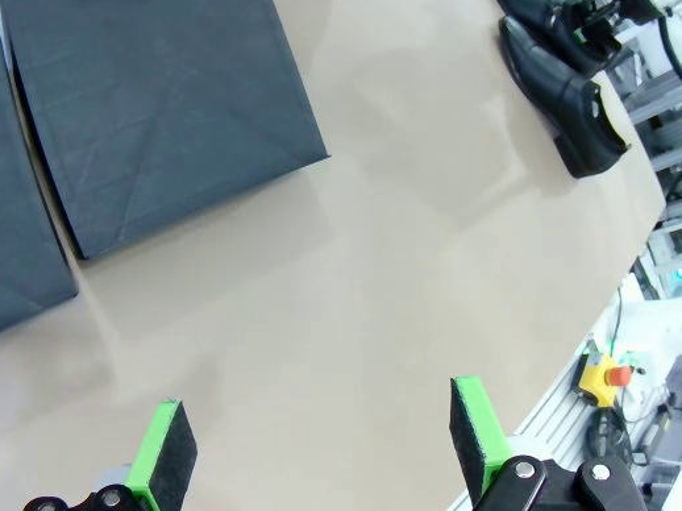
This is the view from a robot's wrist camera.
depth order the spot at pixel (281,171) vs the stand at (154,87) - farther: the spot at pixel (281,171)
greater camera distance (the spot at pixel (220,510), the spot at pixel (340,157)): the spot at pixel (340,157)
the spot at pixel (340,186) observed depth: 46.9 centimetres
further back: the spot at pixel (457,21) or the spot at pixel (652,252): the spot at pixel (652,252)
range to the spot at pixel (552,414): 74.5 centimetres
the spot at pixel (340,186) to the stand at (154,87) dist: 21.2 centimetres
